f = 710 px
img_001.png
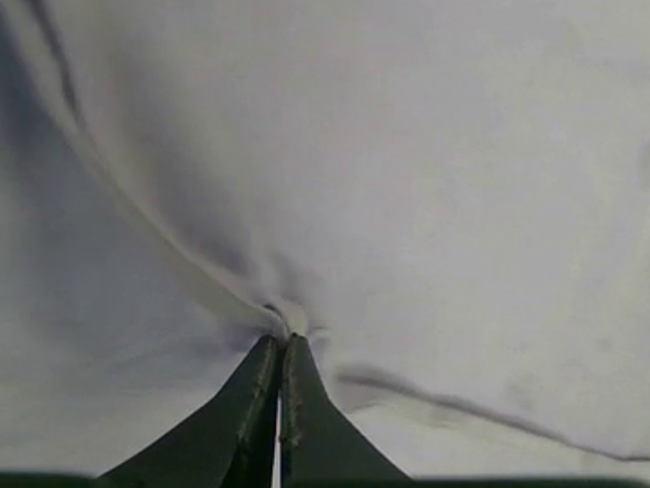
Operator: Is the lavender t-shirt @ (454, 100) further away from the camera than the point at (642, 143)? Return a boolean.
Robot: false
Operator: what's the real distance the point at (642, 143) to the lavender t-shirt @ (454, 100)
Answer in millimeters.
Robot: 98mm
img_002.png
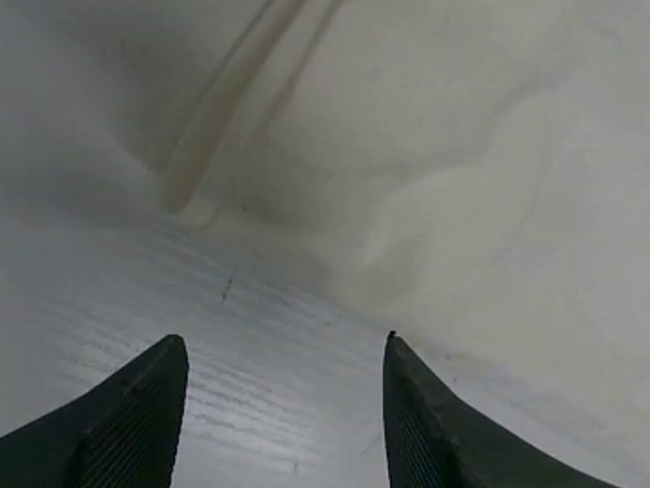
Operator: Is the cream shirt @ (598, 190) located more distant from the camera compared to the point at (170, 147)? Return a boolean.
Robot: true
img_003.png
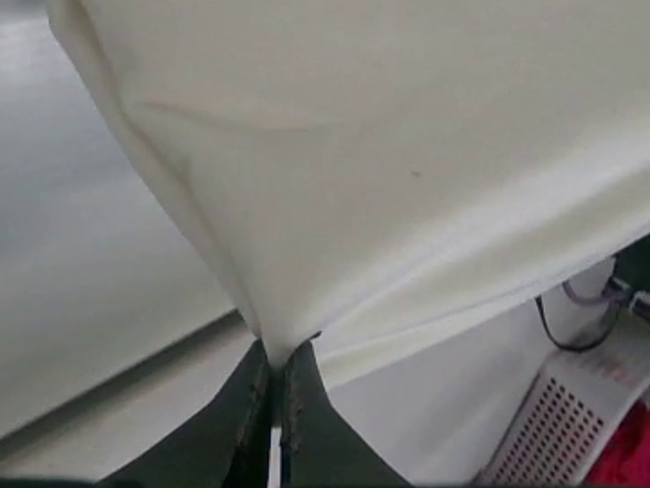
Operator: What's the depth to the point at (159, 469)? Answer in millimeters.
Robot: 79mm
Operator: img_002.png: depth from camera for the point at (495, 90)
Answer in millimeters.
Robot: 198mm
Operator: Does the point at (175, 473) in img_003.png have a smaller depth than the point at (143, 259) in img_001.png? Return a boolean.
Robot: true
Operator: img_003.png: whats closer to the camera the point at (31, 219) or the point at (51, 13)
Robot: the point at (51, 13)
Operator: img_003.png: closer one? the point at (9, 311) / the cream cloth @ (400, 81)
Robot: the cream cloth @ (400, 81)
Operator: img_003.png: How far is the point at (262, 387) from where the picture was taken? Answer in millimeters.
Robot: 114mm
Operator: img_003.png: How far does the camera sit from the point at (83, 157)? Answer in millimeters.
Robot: 228mm
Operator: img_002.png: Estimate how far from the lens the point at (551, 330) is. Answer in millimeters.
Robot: 247mm
